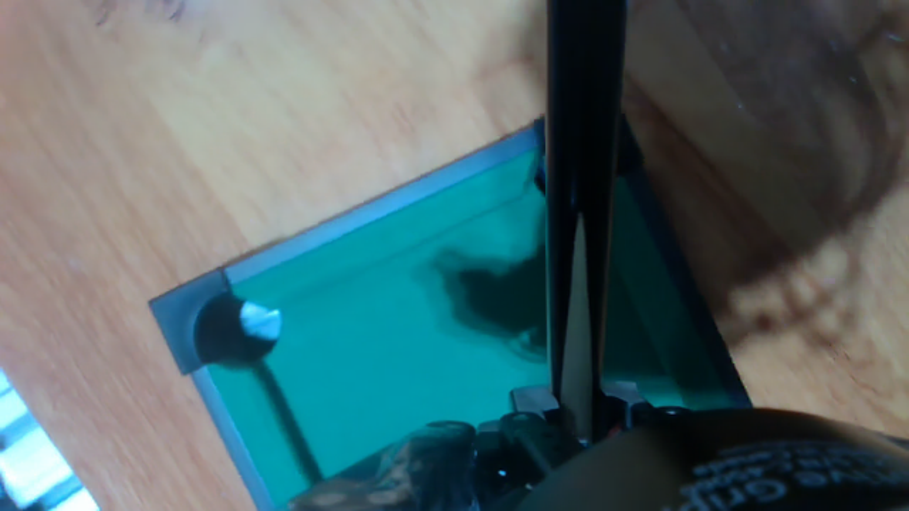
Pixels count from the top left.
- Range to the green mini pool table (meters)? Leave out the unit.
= 0.316
